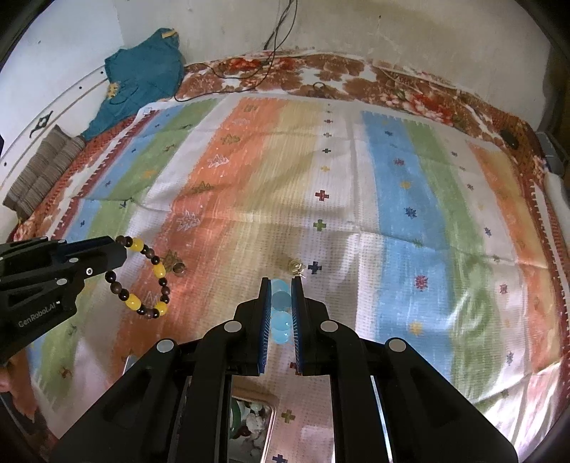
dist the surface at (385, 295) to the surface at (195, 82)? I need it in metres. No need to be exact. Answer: Around 0.86 m.
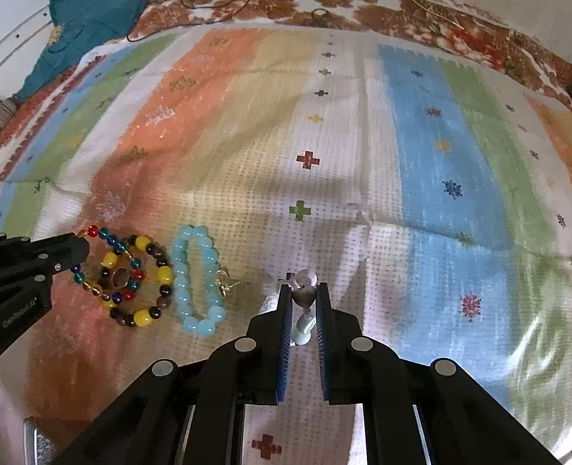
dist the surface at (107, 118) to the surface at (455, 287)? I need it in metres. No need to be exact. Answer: Around 0.44 m.
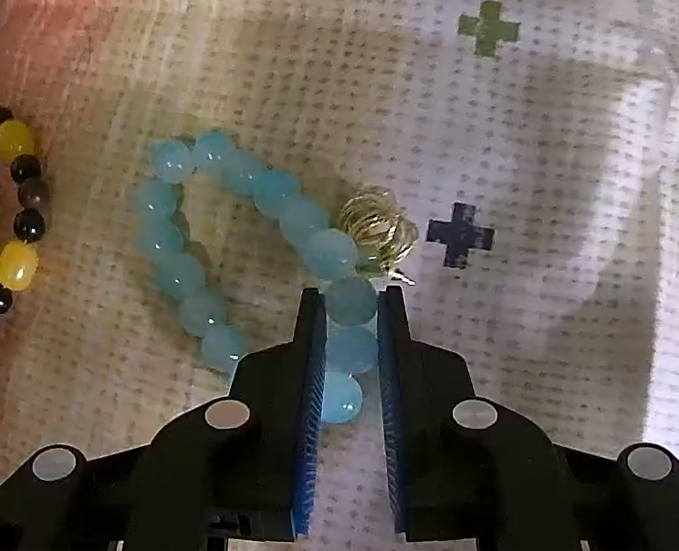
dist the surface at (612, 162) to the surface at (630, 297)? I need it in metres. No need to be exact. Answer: Around 0.04 m.
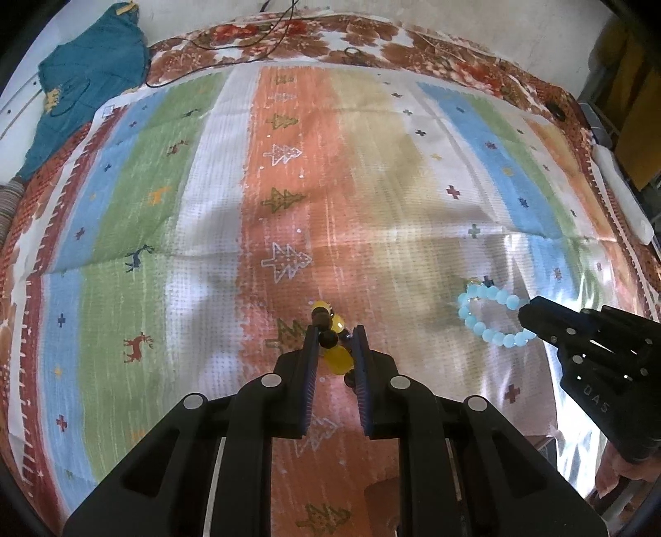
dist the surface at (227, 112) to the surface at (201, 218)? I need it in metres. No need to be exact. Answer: Around 0.19 m.
